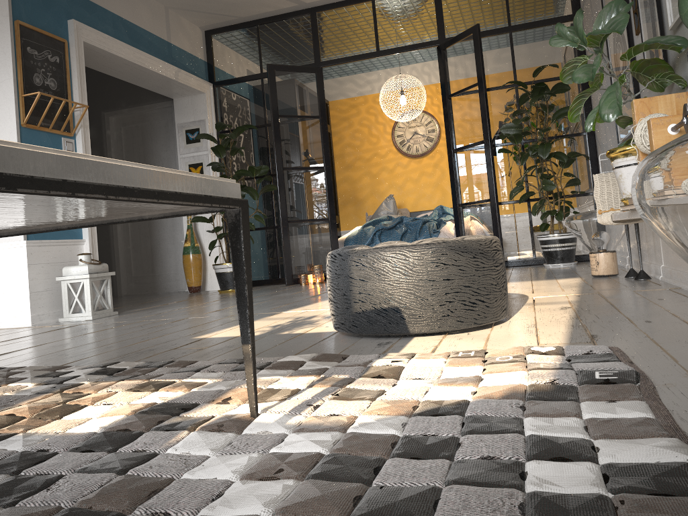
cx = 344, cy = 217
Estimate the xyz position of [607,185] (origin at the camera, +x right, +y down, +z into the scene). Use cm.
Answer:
(150, -18, 340)

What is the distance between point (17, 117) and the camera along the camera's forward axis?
417 centimetres

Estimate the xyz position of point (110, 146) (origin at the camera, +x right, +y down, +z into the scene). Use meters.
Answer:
(-2.92, -0.88, 7.44)

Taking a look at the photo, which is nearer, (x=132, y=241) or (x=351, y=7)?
(x=351, y=7)

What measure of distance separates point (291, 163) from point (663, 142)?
4.47 m

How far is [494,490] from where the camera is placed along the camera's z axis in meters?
0.76

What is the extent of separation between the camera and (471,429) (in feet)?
3.33

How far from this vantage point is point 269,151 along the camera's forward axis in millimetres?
6645

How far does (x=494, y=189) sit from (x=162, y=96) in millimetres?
4140

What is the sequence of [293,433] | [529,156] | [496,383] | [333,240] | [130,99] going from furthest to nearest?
[130,99] → [333,240] → [529,156] → [496,383] → [293,433]

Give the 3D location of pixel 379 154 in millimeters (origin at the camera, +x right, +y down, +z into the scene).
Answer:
(545, -948, 9012)

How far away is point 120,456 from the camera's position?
1.05 m

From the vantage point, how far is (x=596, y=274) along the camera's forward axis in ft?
12.7

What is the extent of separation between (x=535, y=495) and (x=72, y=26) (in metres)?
5.01

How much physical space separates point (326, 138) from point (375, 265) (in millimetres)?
4399

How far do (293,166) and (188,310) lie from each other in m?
2.40

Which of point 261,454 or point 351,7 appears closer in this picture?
point 261,454

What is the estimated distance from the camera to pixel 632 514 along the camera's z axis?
670 mm

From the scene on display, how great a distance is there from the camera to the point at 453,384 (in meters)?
1.33

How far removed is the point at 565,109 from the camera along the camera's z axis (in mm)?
5117

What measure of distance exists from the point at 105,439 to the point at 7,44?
3941 mm

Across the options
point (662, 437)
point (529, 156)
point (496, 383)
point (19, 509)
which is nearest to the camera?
point (19, 509)

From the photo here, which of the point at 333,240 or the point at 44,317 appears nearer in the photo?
the point at 44,317
